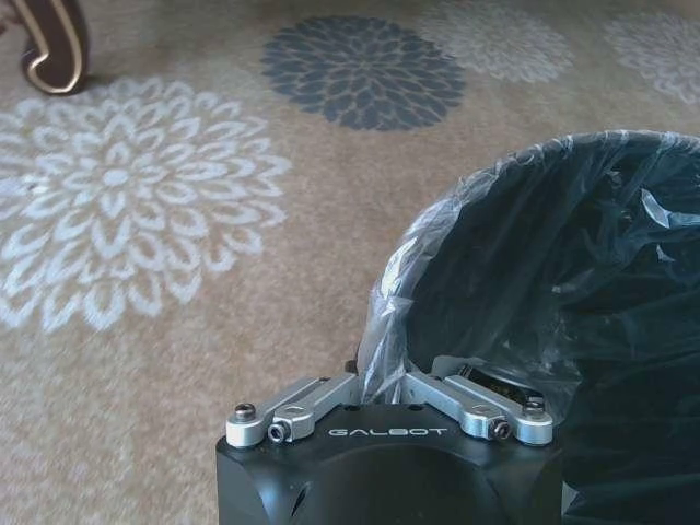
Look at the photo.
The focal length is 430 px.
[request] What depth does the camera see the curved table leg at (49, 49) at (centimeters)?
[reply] 58.7
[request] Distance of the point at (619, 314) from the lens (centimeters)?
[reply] 23.7
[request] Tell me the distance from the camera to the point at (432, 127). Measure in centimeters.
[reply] 71.0
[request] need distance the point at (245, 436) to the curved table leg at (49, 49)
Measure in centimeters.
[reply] 69.8
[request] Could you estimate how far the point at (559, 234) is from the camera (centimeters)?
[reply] 21.4
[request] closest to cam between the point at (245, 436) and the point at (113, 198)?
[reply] point at (245, 436)
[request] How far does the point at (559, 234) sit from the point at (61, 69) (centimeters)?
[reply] 70.6
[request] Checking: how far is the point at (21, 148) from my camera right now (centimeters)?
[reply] 56.9
